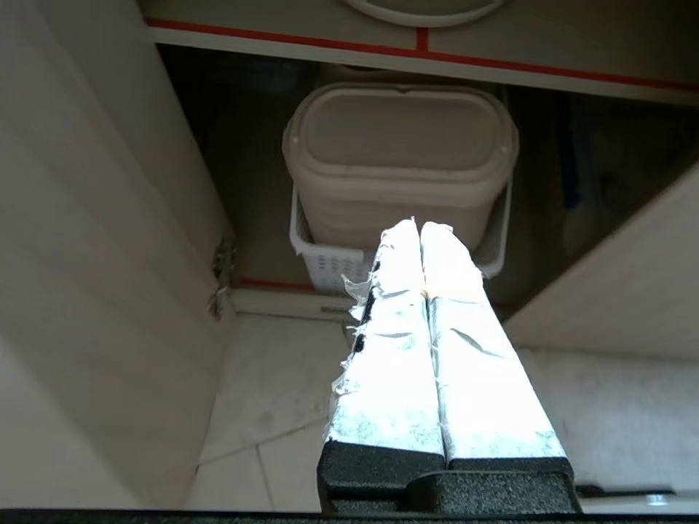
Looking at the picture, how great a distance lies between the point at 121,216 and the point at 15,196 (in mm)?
106

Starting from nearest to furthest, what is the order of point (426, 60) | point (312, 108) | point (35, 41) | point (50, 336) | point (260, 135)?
point (35, 41) < point (50, 336) < point (426, 60) < point (312, 108) < point (260, 135)

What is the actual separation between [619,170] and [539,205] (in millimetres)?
116

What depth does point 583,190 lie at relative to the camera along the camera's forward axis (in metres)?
0.57

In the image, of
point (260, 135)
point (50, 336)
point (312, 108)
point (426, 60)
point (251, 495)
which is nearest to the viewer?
point (50, 336)

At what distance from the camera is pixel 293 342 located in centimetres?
77.4

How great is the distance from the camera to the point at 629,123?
60.1 centimetres

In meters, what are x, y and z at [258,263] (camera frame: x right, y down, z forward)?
(-0.134, 0.002, 0.714)

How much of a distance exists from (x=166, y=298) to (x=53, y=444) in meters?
0.17

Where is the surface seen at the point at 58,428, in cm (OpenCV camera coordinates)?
(-19.3, 11.1, 32.3)

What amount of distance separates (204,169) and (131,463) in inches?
12.20

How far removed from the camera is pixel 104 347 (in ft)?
1.19

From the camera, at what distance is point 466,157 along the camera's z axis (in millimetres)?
451

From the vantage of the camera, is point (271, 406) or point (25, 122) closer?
point (25, 122)

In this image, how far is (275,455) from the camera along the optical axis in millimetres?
707

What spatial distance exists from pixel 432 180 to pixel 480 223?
0.10 m

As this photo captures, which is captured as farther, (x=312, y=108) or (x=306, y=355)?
(x=306, y=355)

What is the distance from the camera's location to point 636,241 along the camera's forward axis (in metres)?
0.39

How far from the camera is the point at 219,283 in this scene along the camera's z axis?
623 mm

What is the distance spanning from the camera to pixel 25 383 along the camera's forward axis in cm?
28.4

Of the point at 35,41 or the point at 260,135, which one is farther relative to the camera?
the point at 260,135

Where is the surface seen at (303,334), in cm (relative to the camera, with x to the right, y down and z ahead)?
(-7.3, 11.9, 78.0)

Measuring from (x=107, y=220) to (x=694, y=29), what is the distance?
513 millimetres
